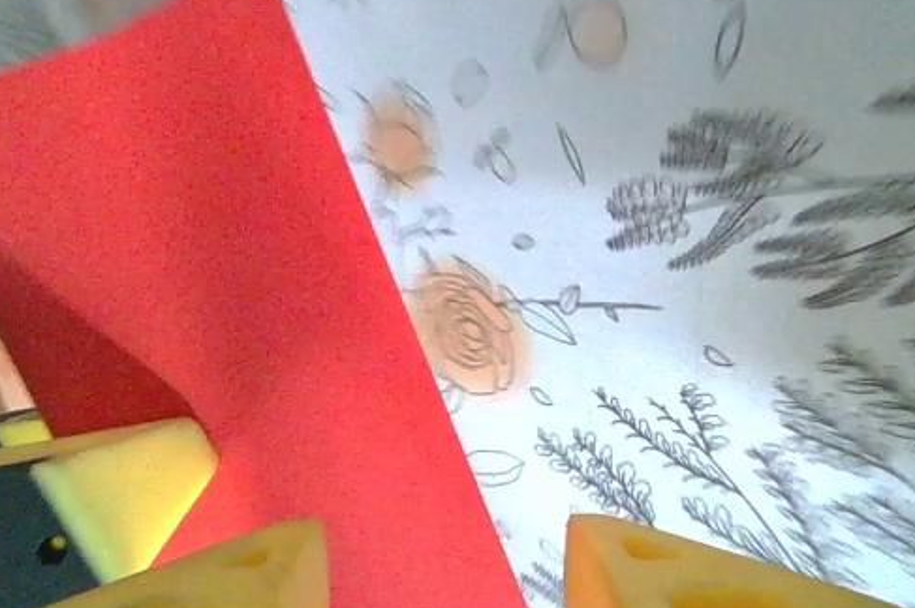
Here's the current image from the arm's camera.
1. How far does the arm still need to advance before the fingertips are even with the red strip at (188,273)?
0.089 meters.
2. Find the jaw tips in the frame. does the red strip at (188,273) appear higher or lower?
Higher.
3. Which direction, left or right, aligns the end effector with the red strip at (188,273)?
Left.
